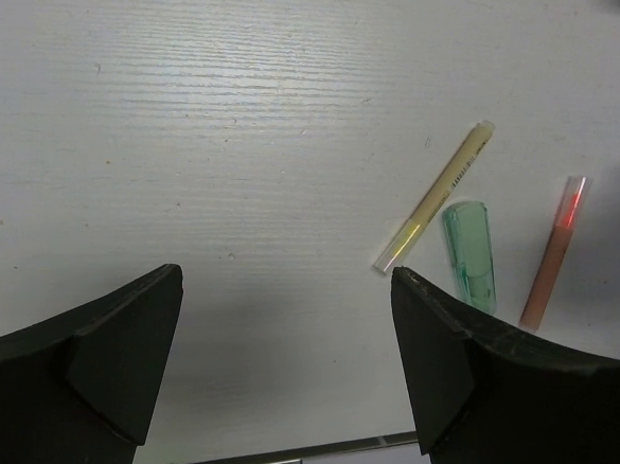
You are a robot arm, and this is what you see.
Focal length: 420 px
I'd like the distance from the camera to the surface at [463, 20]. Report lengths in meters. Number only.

0.261

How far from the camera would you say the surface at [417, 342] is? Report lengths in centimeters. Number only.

11.5

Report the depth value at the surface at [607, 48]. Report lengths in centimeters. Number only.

29.2

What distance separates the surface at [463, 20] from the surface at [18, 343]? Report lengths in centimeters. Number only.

28.4

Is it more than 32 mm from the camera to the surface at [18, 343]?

Yes

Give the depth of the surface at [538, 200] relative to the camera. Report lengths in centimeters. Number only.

29.5

